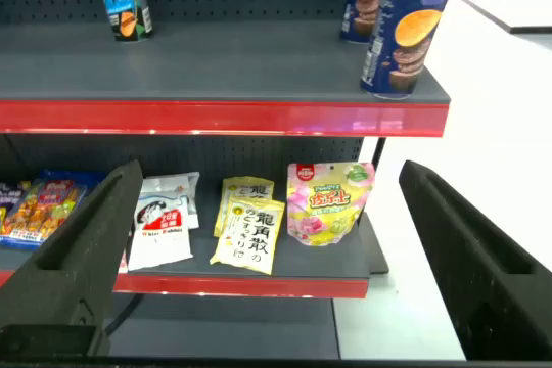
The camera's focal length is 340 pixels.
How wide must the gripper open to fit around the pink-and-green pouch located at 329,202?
16.4 cm

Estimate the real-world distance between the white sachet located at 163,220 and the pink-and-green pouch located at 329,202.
36.3 cm

